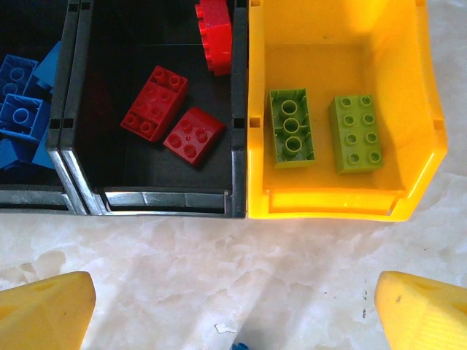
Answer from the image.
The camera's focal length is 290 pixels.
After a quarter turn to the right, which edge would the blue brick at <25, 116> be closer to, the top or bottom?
top
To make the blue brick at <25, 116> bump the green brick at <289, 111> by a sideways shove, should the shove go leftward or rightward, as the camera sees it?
rightward
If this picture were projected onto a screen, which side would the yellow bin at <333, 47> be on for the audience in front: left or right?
right
